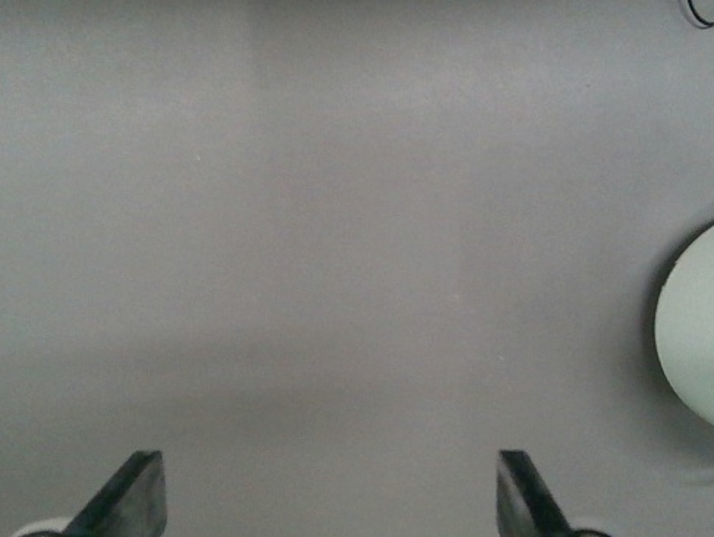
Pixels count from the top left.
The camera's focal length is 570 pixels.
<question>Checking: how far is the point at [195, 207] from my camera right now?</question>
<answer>23 in</answer>
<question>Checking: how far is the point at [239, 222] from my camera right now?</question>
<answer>24 in</answer>
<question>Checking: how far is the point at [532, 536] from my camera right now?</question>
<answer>5 in</answer>
